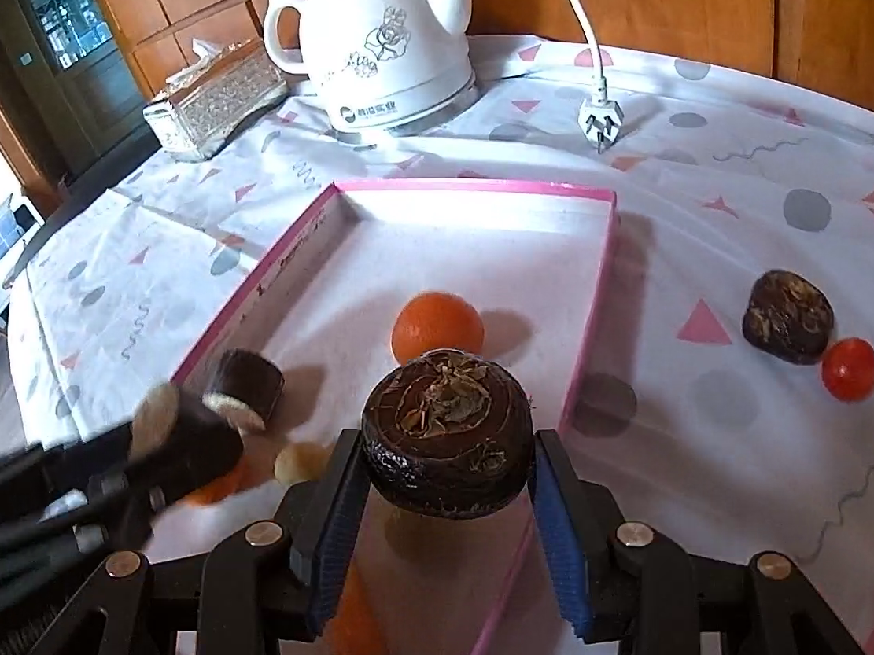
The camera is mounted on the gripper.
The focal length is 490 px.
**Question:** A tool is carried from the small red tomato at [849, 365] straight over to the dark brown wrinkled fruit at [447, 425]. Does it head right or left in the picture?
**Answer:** Left

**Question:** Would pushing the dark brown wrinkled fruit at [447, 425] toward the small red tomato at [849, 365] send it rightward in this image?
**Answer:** Yes

